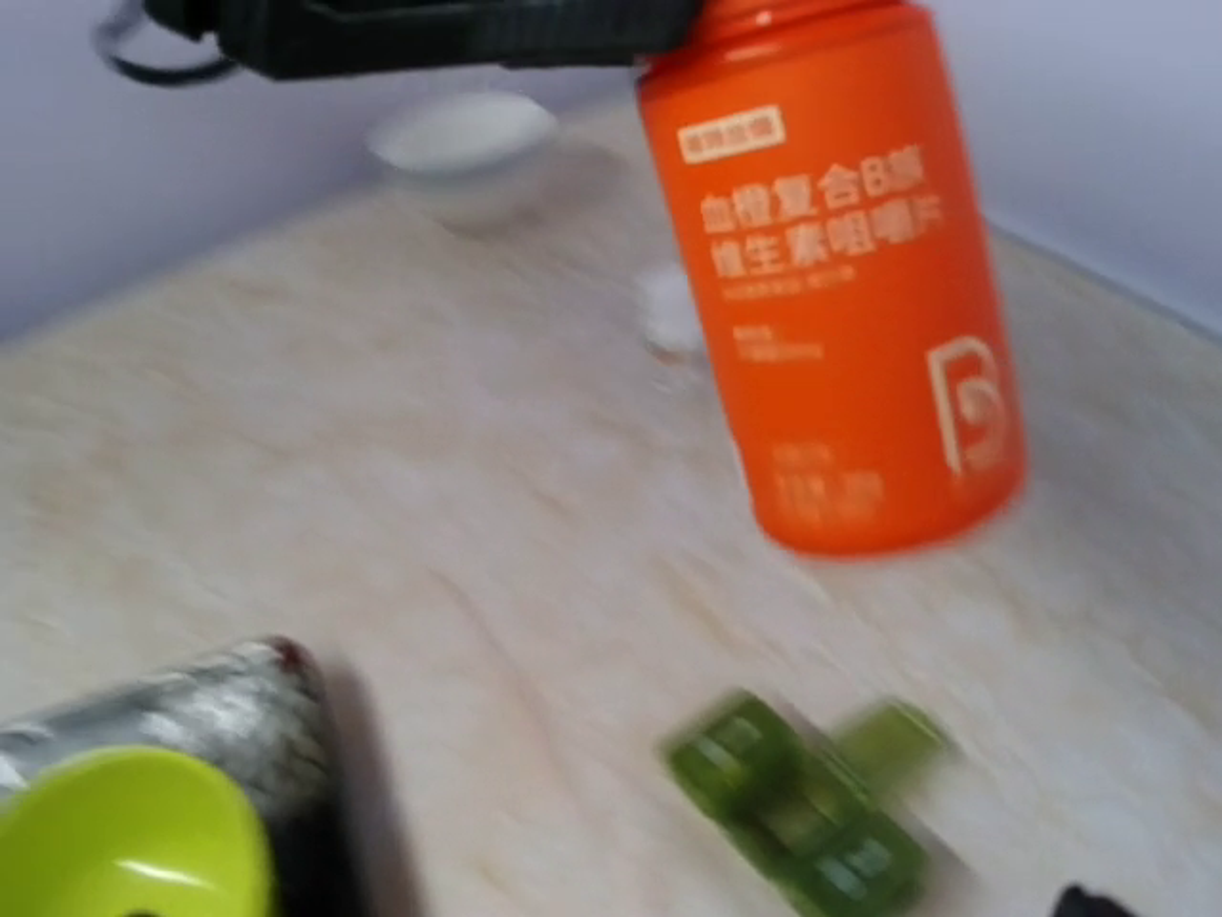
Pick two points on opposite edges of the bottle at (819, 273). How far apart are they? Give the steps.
Actual span ~ 5.0 cm
Edge pixels: (698, 305), (985, 231)
Span in the image = sqrt((985 - 698)**2 + (305 - 231)**2) = 296 px
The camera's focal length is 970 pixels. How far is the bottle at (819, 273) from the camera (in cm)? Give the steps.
Depth = focal length * actual span / span in the image = 970 * 5.0 / 296 = 16.4 cm
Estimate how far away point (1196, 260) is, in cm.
50.2
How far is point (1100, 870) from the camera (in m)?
0.280
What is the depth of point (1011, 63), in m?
0.554
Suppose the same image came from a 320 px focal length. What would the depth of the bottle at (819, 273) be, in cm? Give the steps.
Depth = focal length * actual span / span in the image = 320 * 5.0 / 296 = 5.4 cm
